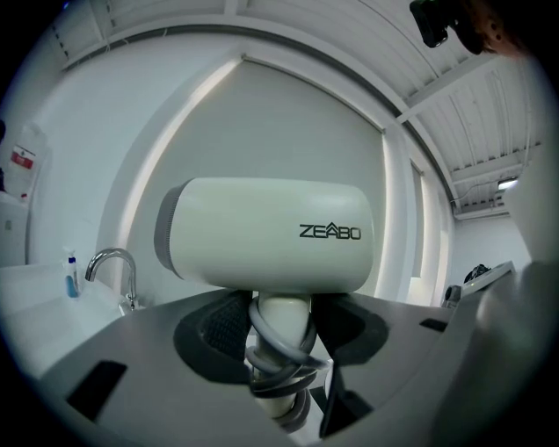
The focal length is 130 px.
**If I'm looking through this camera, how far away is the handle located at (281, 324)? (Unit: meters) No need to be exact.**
around 0.07m

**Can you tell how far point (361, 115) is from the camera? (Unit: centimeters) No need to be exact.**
around 97cm

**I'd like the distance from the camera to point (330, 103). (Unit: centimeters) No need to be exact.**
around 84cm

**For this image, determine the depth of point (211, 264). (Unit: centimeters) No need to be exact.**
around 6cm

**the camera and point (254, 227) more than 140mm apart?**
no

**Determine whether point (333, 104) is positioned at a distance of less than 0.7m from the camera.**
no

